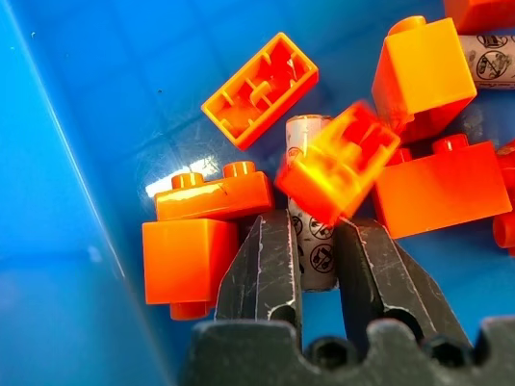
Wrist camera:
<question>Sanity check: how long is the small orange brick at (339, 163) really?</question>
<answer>1.1 in end to end.</answer>
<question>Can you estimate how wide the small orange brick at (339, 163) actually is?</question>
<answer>Just about 0.6 in.</answer>
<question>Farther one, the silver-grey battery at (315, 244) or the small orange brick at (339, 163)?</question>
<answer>It's the silver-grey battery.</answer>
